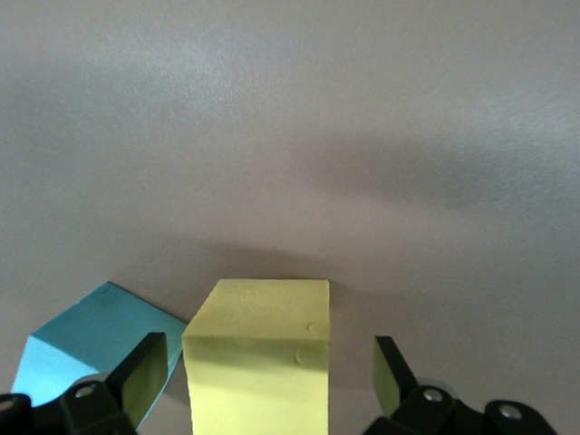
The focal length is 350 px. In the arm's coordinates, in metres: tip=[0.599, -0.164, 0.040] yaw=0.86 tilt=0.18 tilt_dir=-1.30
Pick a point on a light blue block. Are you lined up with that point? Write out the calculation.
Light blue block: at (85, 342)
Where the gripper would land: (270, 354)
Error right in the image: about -0.093 m
Error up in the image: about 0.002 m
Image right, in the arm's axes = (cos(yaw), sin(yaw)) = (cos(0.86), sin(0.86)) = (0.652, 0.758)
Image up, in the arm's axes = (-sin(yaw), cos(yaw)) = (-0.758, 0.652)
Move = error right * image right + error up * image up = -0.093 * (0.652, 0.758) + 0.002 * (-0.758, 0.652) = (-0.062, -0.069) m
Target = tip + move = (0.599, -0.164) + (-0.062, -0.069) = (0.537, -0.233) m
Length of the move = sqrt((-0.062)^2 + (-0.069)^2) = 0.093 m
Lined up (within 0.02 m)? 0.093 >= 0.02, so no
